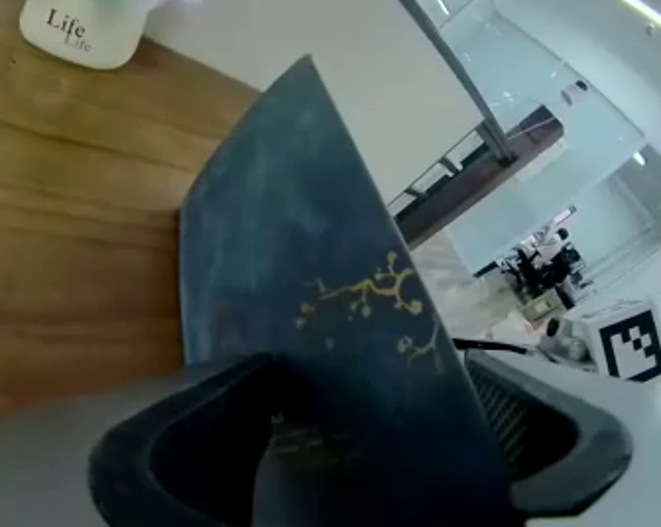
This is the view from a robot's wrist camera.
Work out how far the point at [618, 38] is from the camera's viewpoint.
That's 1.541 m.
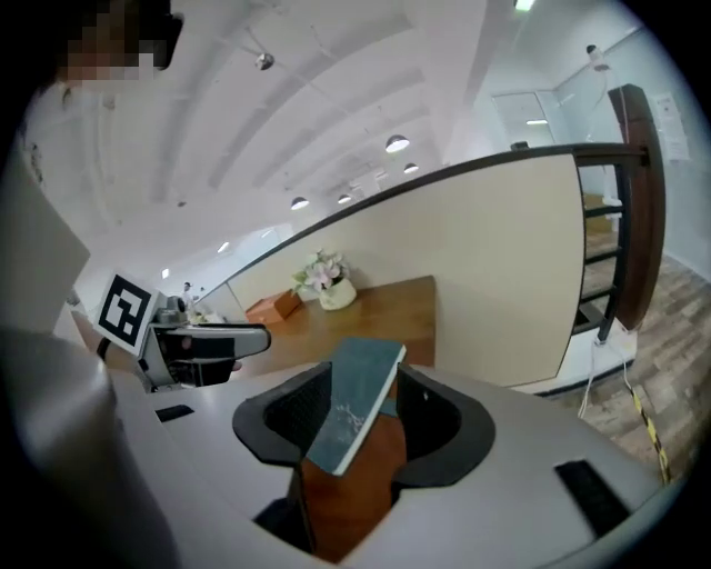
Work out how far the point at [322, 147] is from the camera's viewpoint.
That's 3.538 m.
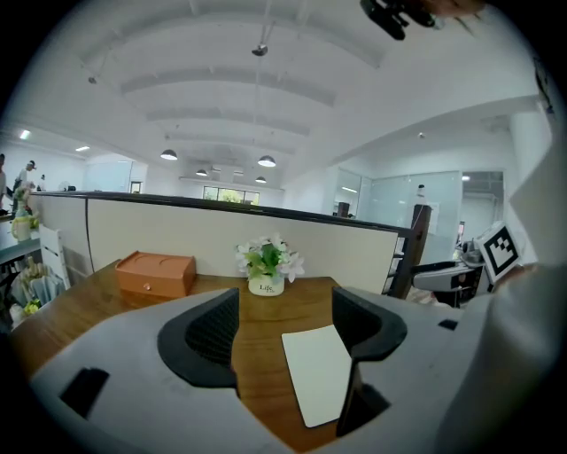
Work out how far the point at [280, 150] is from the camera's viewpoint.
That's 4.434 m.
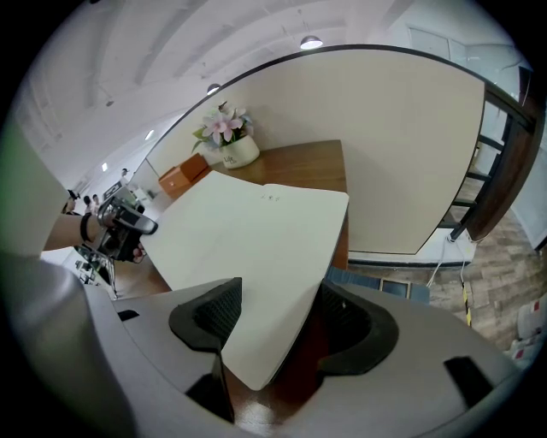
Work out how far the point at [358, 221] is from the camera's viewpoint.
That's 0.524 m.
